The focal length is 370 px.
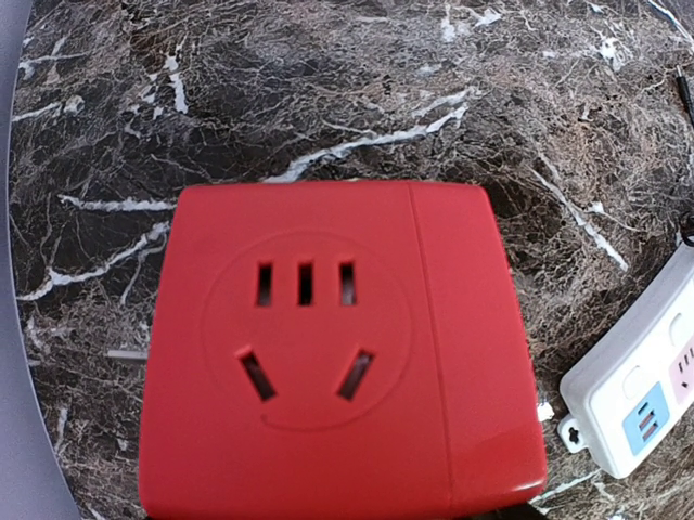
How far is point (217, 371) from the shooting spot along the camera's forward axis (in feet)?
0.162

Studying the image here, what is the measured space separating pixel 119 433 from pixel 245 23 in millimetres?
239

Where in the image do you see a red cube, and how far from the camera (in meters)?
(325, 358), 0.051 meters

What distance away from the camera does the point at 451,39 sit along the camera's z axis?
16.9cm

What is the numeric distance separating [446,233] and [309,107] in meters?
0.132

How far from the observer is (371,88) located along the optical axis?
170mm

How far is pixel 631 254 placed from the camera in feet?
0.561

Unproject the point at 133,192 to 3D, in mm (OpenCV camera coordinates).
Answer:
(-105, -36, 170)

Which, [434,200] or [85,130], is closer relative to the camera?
[434,200]

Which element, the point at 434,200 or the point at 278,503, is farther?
the point at 434,200

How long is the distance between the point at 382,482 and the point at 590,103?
0.226m

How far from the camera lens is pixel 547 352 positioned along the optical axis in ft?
0.563

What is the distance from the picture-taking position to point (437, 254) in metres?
0.060

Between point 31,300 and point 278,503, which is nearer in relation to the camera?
point 278,503

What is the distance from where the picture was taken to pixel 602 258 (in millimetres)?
171

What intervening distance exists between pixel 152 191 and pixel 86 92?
84mm

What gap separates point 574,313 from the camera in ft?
0.562

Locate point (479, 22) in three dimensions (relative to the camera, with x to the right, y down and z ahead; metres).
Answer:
(0.080, -0.134, 0.169)
